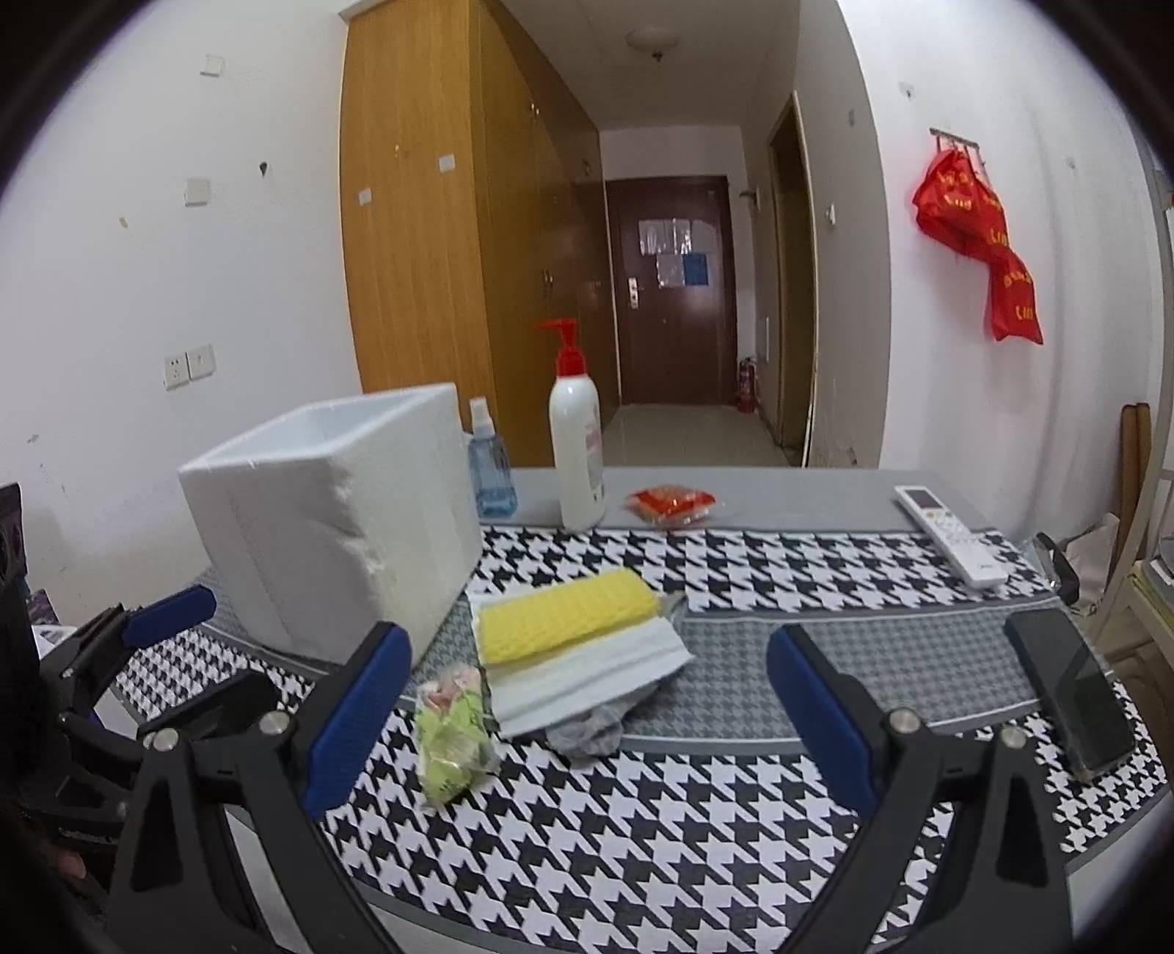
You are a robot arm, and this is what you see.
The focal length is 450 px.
Supposing the image were spun a quarter turn four times, would the white remote lie to the left or right of the yellow sponge?
right
If this photo were placed immediately to the left of another photo, would the white remote be closer to the join than to this photo's outer edge?
yes
